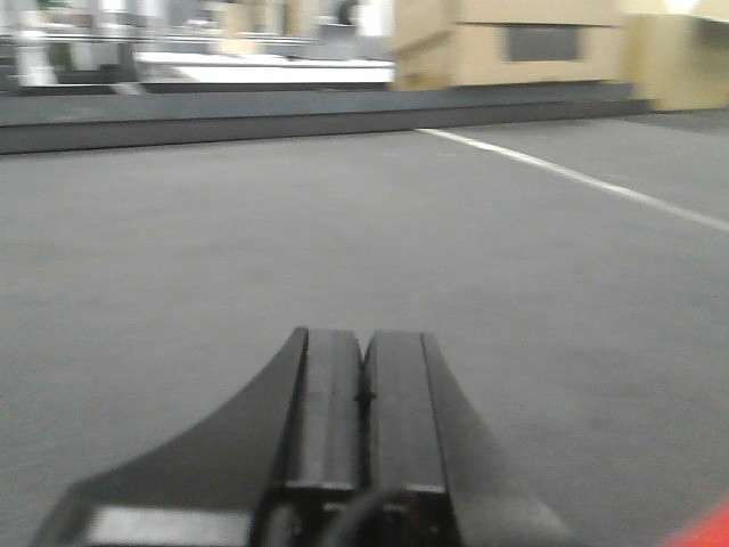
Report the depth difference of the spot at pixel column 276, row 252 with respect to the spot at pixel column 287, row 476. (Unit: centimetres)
The spot at pixel column 276, row 252 sits 45.0 cm further back.
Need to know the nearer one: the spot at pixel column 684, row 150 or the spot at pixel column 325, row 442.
It looks like the spot at pixel column 325, row 442 is nearer.
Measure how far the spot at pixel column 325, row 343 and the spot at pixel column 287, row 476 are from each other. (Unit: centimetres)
Best guess: 4.1 cm.
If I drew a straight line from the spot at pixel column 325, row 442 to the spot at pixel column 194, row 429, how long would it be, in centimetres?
That's roughly 2.0 cm.
